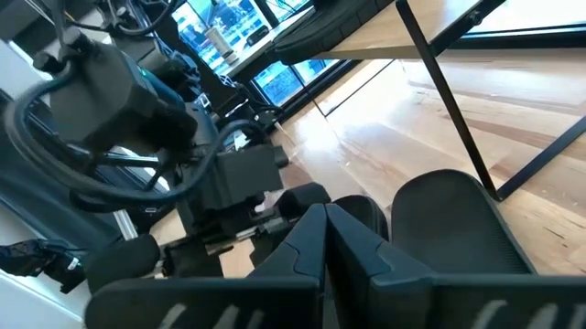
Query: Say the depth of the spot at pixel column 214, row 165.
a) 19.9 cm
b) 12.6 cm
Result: a)
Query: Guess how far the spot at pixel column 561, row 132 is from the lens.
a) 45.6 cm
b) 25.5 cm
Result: b)
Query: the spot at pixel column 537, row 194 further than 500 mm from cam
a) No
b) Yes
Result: a)
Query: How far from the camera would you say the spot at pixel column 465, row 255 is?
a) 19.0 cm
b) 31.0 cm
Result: a)
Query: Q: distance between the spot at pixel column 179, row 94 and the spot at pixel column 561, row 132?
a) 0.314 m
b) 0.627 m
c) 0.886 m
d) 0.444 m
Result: a)
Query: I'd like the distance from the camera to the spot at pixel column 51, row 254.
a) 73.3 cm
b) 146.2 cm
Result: a)
